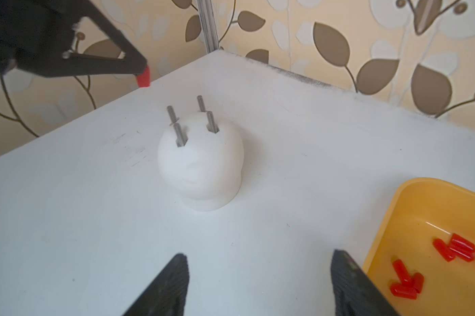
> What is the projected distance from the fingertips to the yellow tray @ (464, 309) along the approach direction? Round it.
about 7 centimeters
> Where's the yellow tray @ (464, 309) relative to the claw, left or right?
right
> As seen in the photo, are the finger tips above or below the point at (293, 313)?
above
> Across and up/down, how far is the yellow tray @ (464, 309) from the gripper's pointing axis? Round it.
right by 21 centimeters, down by 16 centimeters
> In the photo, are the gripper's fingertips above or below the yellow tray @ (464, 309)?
above
